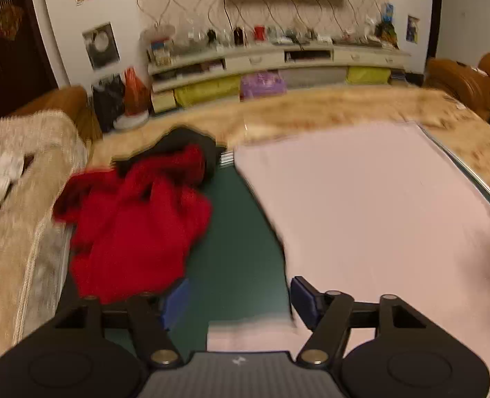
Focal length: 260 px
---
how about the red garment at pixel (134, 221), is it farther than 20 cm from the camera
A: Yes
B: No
A
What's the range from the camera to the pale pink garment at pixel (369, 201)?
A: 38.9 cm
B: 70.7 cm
A
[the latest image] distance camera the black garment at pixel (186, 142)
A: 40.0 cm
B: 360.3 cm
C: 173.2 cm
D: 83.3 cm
A
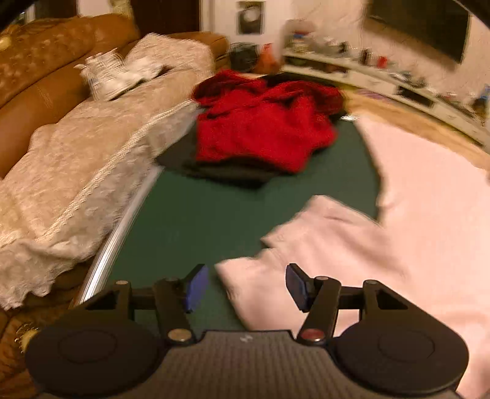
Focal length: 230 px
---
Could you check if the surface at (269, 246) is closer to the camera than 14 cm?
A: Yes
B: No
B
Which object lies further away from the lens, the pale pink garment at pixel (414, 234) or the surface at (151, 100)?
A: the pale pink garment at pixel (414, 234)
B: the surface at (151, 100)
B
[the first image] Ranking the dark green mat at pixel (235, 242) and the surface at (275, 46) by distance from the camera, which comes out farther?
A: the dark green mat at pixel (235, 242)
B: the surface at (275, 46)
B
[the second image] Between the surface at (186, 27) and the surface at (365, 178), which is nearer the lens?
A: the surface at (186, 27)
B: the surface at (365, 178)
B
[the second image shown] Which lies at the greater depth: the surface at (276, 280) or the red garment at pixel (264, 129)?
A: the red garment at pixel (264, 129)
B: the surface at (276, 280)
A
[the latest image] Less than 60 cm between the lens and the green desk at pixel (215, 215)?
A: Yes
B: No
A
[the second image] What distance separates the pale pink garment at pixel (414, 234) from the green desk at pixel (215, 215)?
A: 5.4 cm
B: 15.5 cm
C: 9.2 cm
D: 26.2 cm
D
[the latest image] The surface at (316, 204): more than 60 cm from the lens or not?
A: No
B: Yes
A
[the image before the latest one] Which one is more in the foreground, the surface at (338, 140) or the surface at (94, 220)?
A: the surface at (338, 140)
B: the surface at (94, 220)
B
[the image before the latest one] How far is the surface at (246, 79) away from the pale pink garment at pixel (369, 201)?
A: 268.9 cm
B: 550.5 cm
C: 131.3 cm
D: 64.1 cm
C
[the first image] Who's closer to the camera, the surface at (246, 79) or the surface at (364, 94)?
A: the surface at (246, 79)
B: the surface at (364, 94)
B
